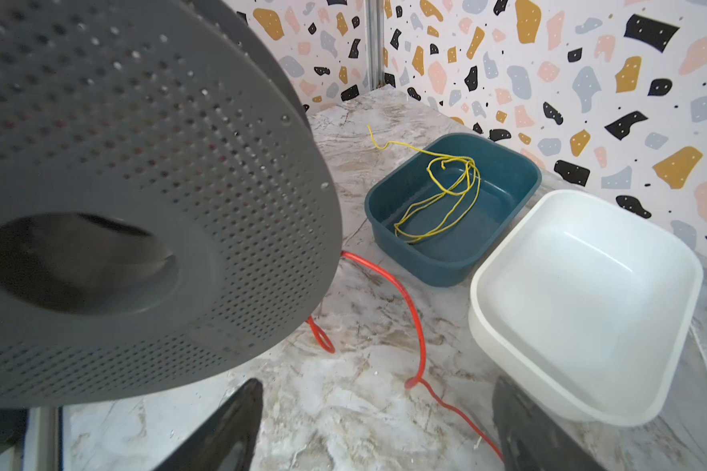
Question: how far in front of the tool tip is the dark blue bin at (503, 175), along the approach
Answer: 0.362 m.

Question: Quick one: lateral offset from the jaws to the grey spool at (156, 137)?
Answer: Left: 0.066 m.

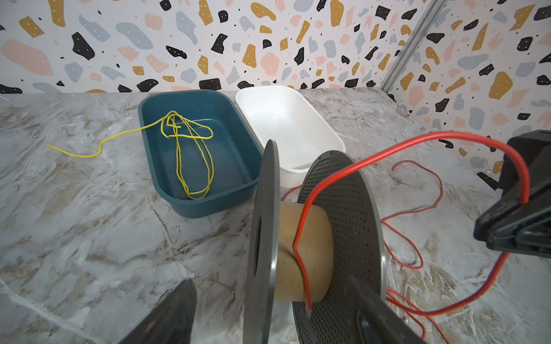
Question: how far in front of the tool tip is the blue tub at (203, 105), along the approach
Answer: 0.378 m.

Question: Quick one: lateral offset from the jaws to the blue tub?
Answer: Left: 0.140 m.

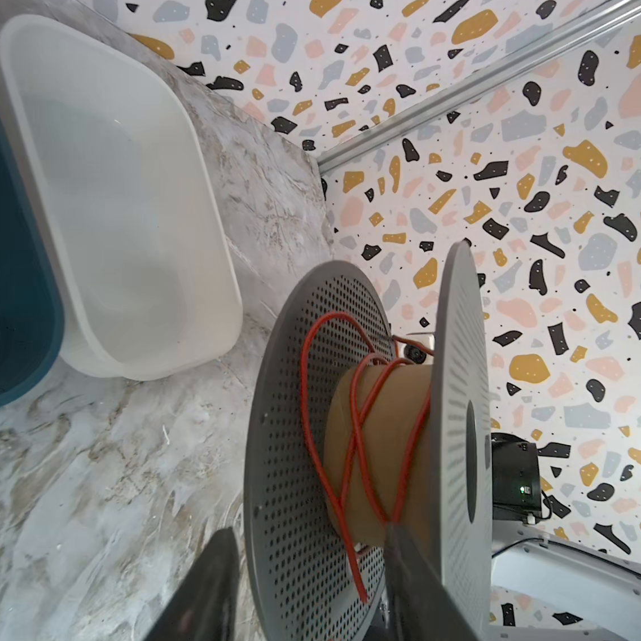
Question: how far in front of the tool tip is the grey spool at (312, 610), along the approach
Answer: 0.026 m.

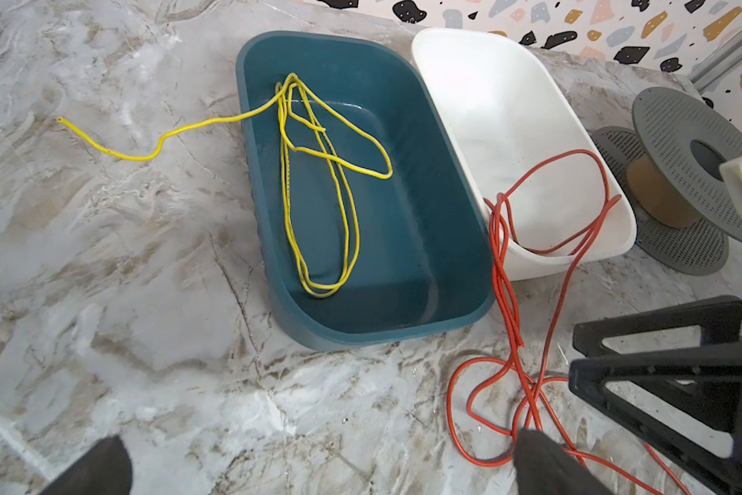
Question: how far in front of the tool tip is the blue tray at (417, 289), along the approach
Answer: 0.213 m.

